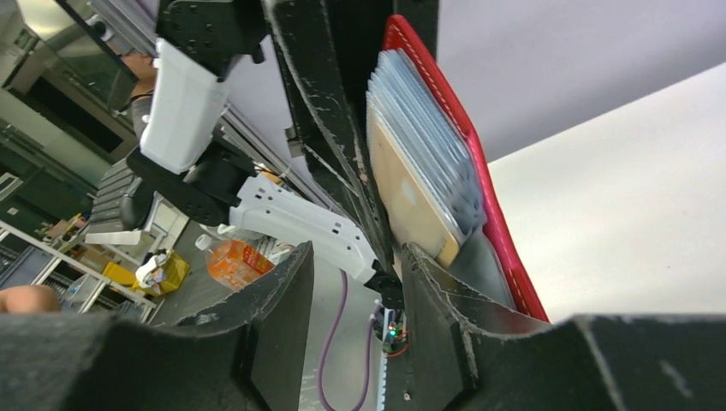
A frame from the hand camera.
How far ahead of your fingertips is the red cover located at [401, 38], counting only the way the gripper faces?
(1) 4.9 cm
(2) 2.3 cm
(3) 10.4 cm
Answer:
(1)
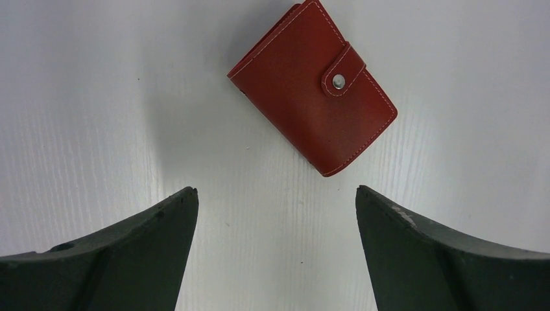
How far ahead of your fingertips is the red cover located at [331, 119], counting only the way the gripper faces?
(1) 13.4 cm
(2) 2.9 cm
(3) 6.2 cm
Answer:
(3)
